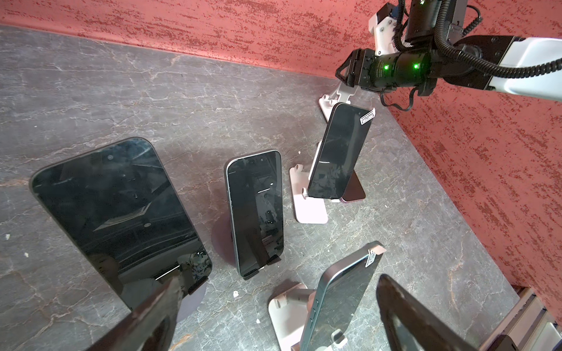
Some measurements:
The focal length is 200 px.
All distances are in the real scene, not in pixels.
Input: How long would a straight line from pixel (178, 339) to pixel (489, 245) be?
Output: Approximately 30.9 in
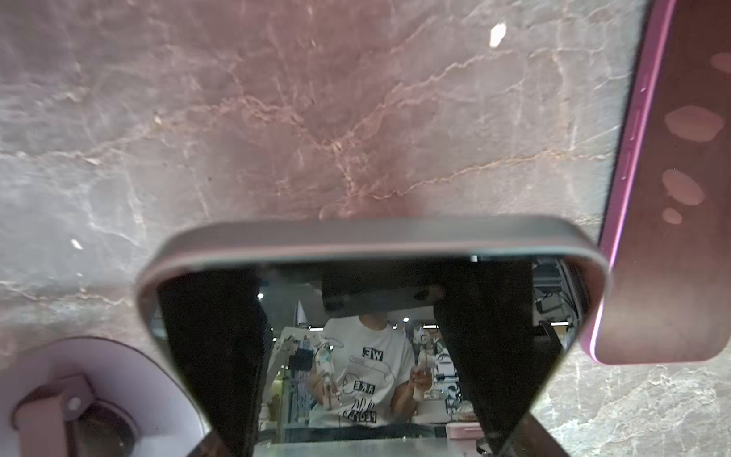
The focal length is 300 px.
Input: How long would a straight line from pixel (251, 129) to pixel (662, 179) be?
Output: Approximately 6.3 in
